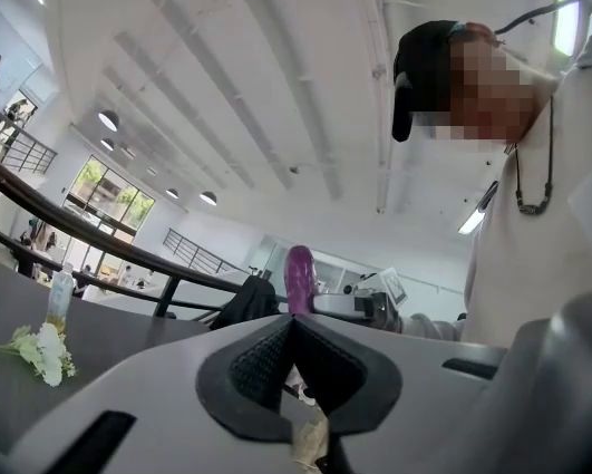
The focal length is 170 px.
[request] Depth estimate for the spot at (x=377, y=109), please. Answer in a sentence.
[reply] In camera coordinates, the spot at (x=377, y=109) has a depth of 1.62m.
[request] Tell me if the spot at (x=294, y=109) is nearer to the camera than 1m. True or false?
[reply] False
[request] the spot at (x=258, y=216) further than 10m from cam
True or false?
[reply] False
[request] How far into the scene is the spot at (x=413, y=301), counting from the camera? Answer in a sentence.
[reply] The estimated depth of the spot at (x=413, y=301) from the camera is 2.68m.
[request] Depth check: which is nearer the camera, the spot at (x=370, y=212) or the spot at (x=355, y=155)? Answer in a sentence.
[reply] Comparing how far the spot at (x=370, y=212) and the spot at (x=355, y=155) are from the camera, the nearer is the spot at (x=355, y=155).
